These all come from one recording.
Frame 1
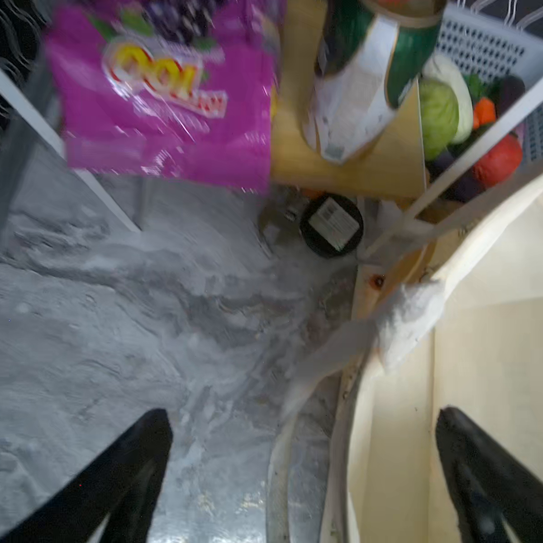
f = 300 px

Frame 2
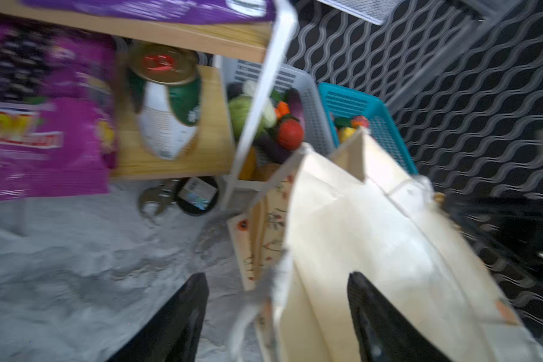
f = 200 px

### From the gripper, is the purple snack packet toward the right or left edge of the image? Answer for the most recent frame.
left

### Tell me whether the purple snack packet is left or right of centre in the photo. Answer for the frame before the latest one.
left

